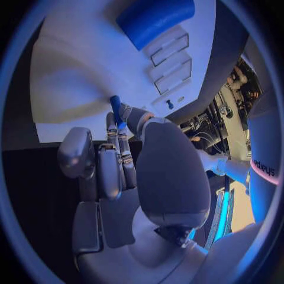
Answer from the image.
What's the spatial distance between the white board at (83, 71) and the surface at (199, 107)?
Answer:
Roughly 57 centimetres.
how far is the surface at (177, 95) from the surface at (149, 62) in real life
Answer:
Roughly 13 centimetres.
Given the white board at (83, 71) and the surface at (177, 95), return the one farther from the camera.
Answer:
The surface at (177, 95).
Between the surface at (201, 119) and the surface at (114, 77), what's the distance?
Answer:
Roughly 158 centimetres.
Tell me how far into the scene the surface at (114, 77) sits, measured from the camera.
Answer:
Roughly 10 centimetres.
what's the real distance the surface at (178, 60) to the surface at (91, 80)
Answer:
Roughly 12 centimetres.
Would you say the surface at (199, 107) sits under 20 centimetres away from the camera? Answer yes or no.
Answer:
No.
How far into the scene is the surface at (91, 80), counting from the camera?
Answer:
Roughly 9 centimetres.
